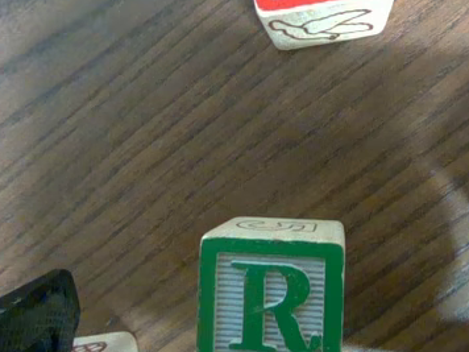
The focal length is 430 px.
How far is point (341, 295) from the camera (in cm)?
8.4
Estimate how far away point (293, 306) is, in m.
0.084
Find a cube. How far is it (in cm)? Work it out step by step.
Position in the image: (270, 257)
Edges: (199, 293), (343, 299)
Size in pixels = sqrt((343 - 199)^2 + (299 - 293)^2) = 144 px
Physical size: about 2.9 cm
Distance = focal length * physical size / size in pixels = 430 * 2.9 / 144 = 8.7 cm
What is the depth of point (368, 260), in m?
0.113
